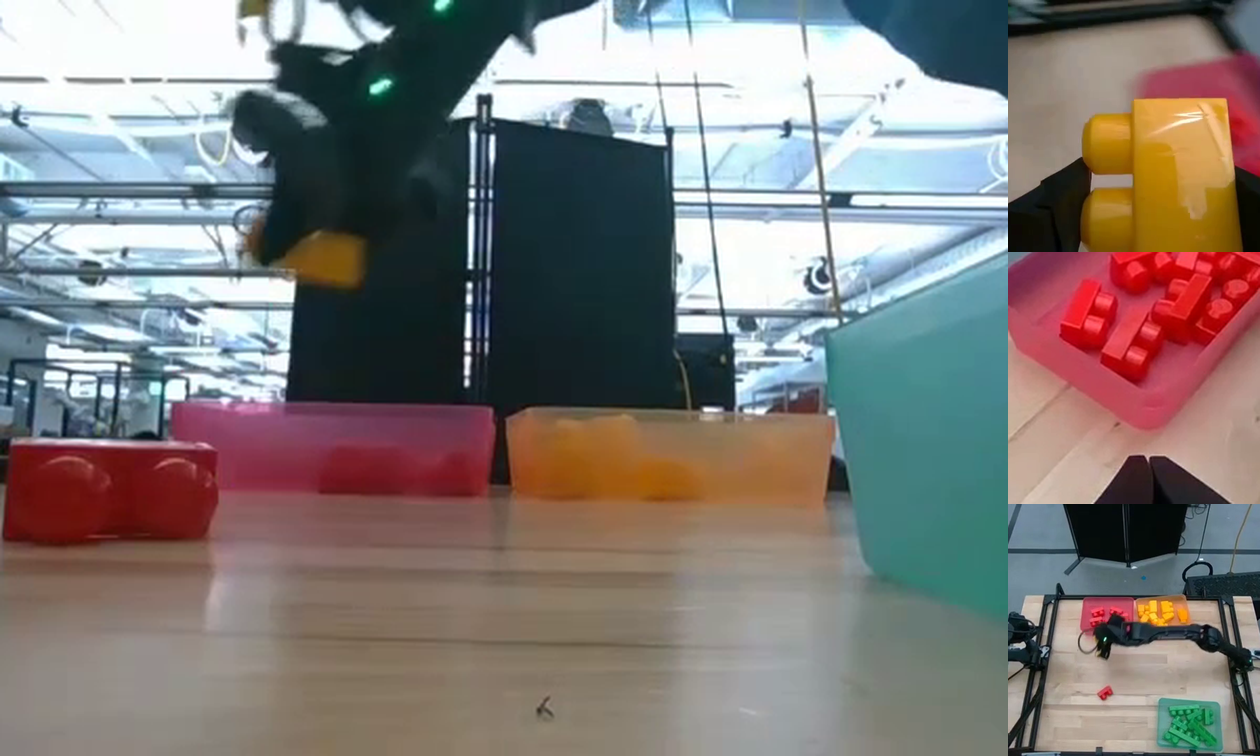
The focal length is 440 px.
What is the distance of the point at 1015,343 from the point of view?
41.1 cm

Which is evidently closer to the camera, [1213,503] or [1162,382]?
[1213,503]

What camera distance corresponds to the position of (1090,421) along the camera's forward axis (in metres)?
0.371

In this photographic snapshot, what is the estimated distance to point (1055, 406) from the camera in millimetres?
380

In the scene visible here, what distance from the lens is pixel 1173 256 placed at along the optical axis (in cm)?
49.8

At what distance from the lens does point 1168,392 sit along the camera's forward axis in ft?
1.081

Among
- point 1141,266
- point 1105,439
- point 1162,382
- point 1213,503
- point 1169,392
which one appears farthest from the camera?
point 1141,266

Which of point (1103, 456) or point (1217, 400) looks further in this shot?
point (1217, 400)

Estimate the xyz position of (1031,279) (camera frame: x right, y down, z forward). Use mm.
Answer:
(-98, -93, 414)

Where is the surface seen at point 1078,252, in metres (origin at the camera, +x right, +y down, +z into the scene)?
(-0.058, -0.129, 0.457)

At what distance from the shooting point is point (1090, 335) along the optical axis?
39.8 cm

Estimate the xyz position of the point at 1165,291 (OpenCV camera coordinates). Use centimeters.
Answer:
(3.2, -8.9, 46.1)

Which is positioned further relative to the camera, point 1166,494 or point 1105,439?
point 1105,439

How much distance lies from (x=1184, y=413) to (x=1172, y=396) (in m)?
0.047

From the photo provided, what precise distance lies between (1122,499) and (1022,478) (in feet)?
0.916

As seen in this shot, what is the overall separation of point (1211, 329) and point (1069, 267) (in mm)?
161

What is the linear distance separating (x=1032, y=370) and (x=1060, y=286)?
10.1cm

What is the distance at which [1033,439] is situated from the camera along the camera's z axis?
359mm

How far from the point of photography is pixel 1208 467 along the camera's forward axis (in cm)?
34.9

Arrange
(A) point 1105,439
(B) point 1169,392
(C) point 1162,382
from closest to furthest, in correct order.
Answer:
1. (B) point 1169,392
2. (A) point 1105,439
3. (C) point 1162,382

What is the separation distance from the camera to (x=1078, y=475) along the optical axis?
1.119 feet

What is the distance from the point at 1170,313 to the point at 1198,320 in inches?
1.26

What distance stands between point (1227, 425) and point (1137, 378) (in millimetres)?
87
